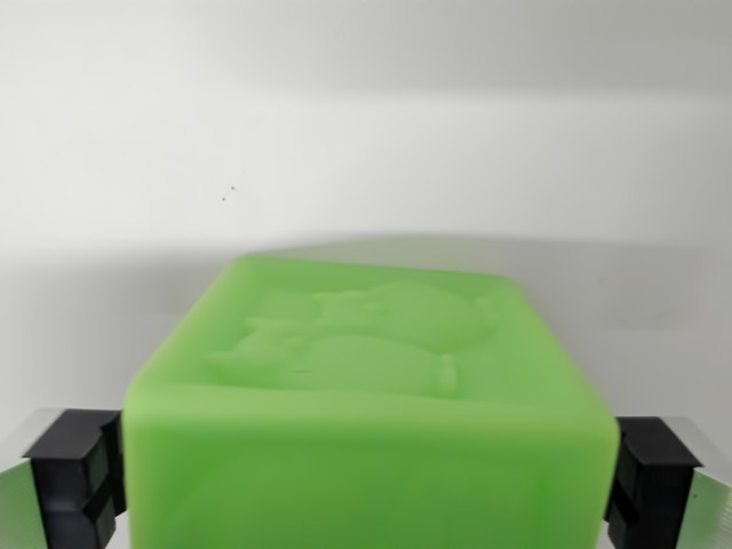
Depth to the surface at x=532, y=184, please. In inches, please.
4.2 inches

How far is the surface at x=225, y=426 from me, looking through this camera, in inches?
2.6 inches

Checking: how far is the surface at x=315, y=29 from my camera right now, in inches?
3.9 inches

